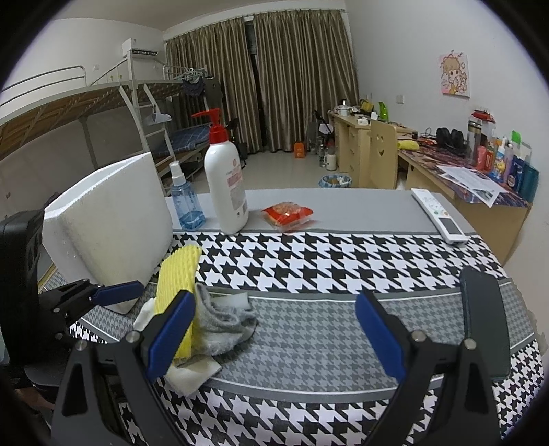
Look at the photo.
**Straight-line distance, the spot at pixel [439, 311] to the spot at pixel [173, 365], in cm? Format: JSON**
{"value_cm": 29.3}

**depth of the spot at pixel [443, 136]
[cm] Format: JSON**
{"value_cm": 77.5}

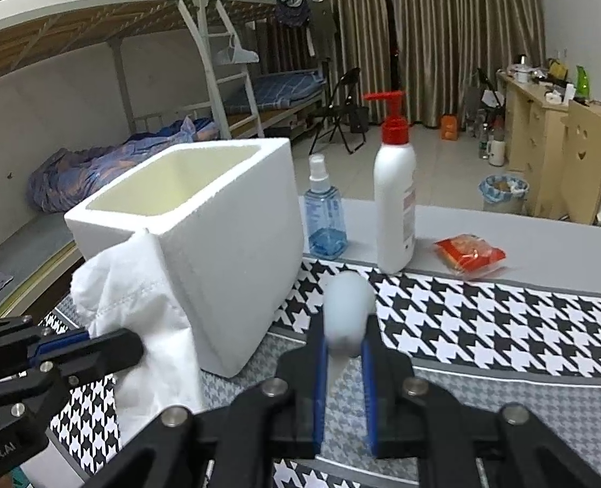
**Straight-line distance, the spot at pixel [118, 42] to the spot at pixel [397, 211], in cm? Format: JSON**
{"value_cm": 282.2}

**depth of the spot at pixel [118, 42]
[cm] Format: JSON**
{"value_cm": 200.7}

